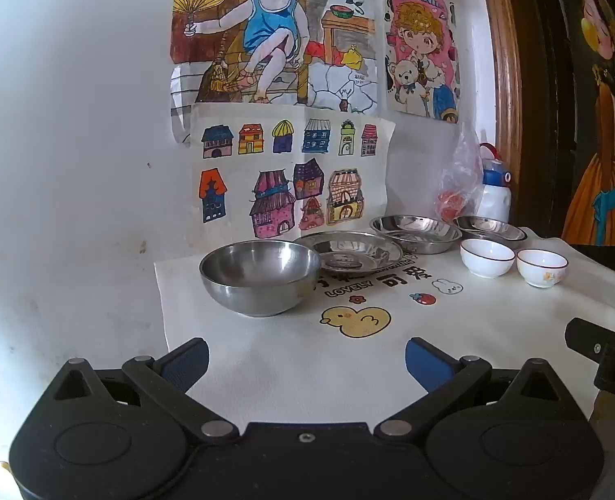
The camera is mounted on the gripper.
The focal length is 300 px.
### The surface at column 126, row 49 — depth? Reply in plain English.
The camera sees the surface at column 126, row 49 at a depth of 30.6 cm.

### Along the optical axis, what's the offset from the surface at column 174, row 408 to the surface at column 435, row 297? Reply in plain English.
The distance from the camera to the surface at column 435, row 297 minus the distance to the surface at column 174, row 408 comes out to 27.8 cm.

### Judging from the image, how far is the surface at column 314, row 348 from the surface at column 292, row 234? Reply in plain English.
The direct distance between the surface at column 314, row 348 and the surface at column 292, row 234 works out to 30.0 cm.

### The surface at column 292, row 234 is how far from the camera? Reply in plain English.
In camera coordinates, the surface at column 292, row 234 has a depth of 53.3 cm.

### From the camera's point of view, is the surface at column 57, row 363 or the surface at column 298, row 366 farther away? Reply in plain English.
Checking the surface at column 298, row 366 against the surface at column 57, row 363, the farther from the camera turns out to be the surface at column 57, row 363.

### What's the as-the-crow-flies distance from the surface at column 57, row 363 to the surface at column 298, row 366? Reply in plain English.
Straight-line distance, the surface at column 57, row 363 to the surface at column 298, row 366: 46.8 cm.

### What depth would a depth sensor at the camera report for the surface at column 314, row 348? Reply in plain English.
The camera is separated from the surface at column 314, row 348 by 25.8 cm.

